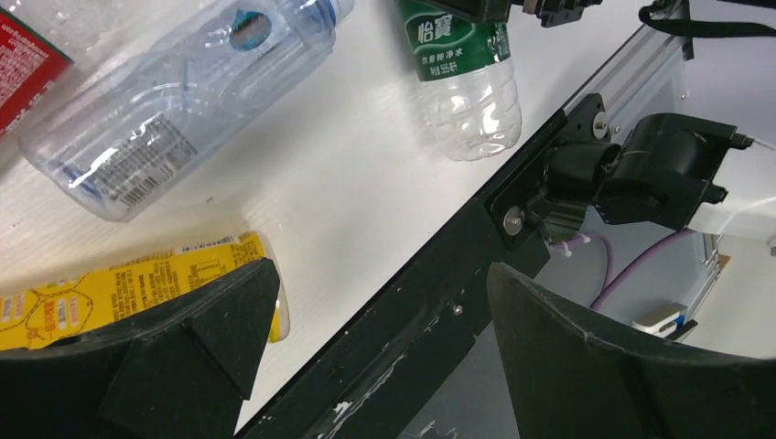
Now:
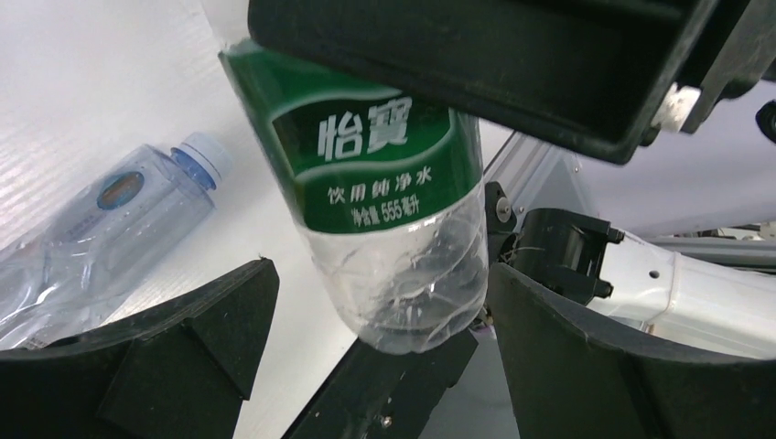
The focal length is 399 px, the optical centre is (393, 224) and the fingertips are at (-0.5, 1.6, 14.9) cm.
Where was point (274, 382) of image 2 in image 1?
[373, 240]
